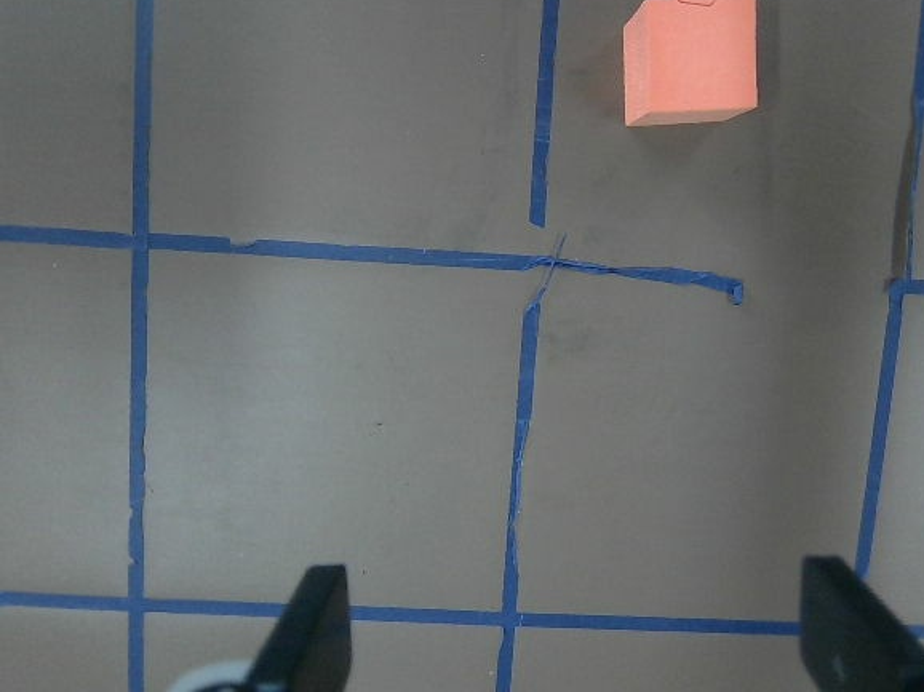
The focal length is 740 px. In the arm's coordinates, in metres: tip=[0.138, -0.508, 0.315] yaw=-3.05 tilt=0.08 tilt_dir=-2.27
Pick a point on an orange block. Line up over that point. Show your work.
Orange block: at (691, 43)
Where the gripper would land: (512, 376)
Gap right in the image ≈ 0.099 m
Gap up in the image ≈ 0.187 m
Image right, in the arm's axes = (cos(yaw), sin(yaw)) = (cos(-3.05), sin(-3.05)) = (-0.996, -0.091)
Image up, in the arm's axes = (-sin(yaw), cos(yaw)) = (0.091, -0.996)
Move = gap right × image right + gap up × image up = 0.099 × (-0.996, -0.091) + 0.187 × (0.091, -0.996) = (-0.082, -0.195) m
Target = tip + move = (0.138, -0.508) + (-0.082, -0.195) = (0.056, -0.703) m
Distance to move = √((-0.082)² + (-0.195)²) = 0.212 m
Lined up before moving (within 0.02 m)? 0.212 ≥ 0.02, so no
